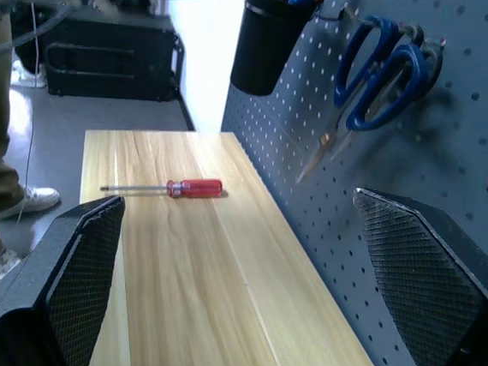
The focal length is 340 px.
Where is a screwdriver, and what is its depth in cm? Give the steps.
Position in the image: (188, 188)
Opposite edges: (100, 188), (222, 188)
Size in the image = 222 - 100 = 122 px
True size ≈ 18.3 cm
Distance = focal length × true size / size in the image = 340 × 18.3 / 122 = 51.0 cm
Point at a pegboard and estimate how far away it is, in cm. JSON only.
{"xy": [428, 157], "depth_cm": 28.1}
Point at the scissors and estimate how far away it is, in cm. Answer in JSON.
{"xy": [394, 69], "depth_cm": 24.5}
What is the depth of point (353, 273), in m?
0.39
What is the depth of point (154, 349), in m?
0.32
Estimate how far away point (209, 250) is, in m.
0.43
